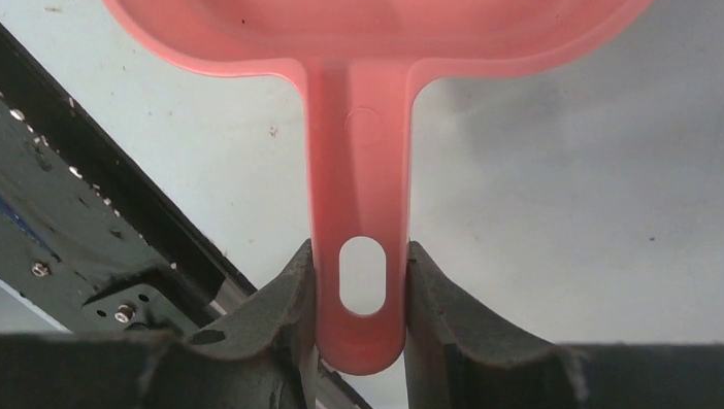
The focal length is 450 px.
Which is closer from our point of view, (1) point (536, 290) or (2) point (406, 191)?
(2) point (406, 191)

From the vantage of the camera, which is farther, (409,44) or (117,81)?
(117,81)

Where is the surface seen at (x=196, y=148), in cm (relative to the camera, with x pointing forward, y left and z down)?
(19.6, 7.3, -2.5)

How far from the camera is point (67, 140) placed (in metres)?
0.208

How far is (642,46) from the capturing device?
0.459 ft

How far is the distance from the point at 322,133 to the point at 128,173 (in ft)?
0.509

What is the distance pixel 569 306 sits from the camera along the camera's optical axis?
21.4cm

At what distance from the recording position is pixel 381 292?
218 millimetres

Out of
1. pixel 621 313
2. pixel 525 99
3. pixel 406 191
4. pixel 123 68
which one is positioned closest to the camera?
pixel 406 191

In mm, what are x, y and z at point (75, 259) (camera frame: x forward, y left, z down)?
(251, 161, 31)

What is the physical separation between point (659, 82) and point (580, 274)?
0.092 m

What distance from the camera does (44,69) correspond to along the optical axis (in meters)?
0.189

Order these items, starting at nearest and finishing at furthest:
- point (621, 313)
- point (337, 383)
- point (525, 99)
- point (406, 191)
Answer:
point (406, 191)
point (525, 99)
point (621, 313)
point (337, 383)

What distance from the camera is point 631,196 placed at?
0.566 ft

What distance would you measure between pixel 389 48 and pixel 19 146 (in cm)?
19.6

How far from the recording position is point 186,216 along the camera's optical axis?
0.746 ft

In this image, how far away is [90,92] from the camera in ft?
0.616

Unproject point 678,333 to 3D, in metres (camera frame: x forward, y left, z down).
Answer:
(0.213, -0.154, 0.063)

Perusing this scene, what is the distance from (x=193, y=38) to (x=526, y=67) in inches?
3.27

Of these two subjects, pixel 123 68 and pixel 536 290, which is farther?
pixel 536 290

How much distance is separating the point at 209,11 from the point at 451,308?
0.339 ft

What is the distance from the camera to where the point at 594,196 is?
175 millimetres

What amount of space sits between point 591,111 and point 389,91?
0.091 meters
